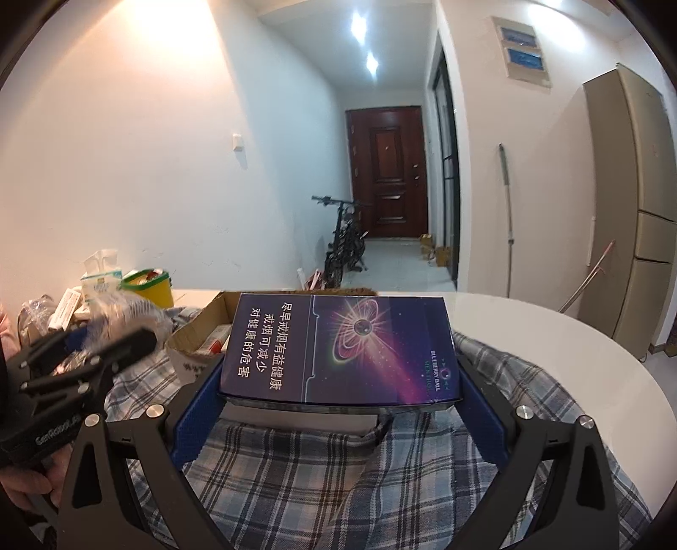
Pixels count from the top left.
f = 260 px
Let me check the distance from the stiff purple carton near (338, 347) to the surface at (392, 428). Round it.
14 cm.

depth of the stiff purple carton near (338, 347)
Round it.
10 cm.

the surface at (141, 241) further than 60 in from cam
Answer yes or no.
No.

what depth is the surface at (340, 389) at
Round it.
9 cm.

